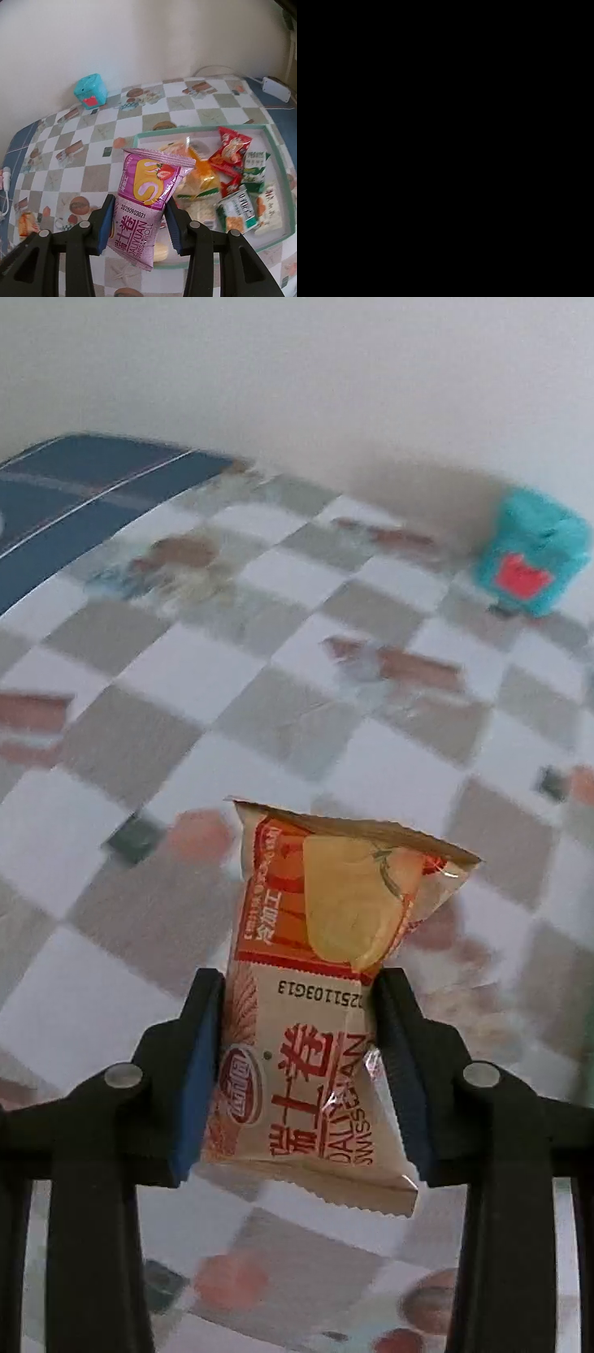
depth of the purple strawberry Swiss roll packet located at (146,191)
(1) 1.2 inches (2) 0.6 inches (3) 3.8 inches (4) 2.1 inches
3
Depth order question: does the teal box located at (91,90) come after the green-rimmed tray located at (181,132) going away from the camera?
(1) No (2) Yes
2
Determine the distance from the teal box located at (91,90) to the spot at pixel (218,140).
(1) 13.4 inches (2) 3.3 inches (3) 6.6 inches (4) 1.6 inches
1
Give the 3D distance separating the green-rimmed tray located at (181,132) and the purple strawberry Swiss roll packet located at (146,191).
(1) 7.6 inches (2) 4.9 inches
1
Compared to the spot at pixel (77,235), how much farther from the lens is the spot at pixel (183,170)?
(1) 1.8 inches (2) 3.4 inches (3) 1.0 inches
1
Depth to the spot at pixel (59,160), please.
(1) 12.5 inches (2) 17.8 inches
1
Camera distance of the spot at pixel (218,140)?
(1) 21.6 inches (2) 10.2 inches (3) 45.4 inches (4) 4.9 inches
2
How far into the scene is the spot at pixel (154,119), counting from the camera?
(1) 12.8 inches (2) 7.9 inches
1
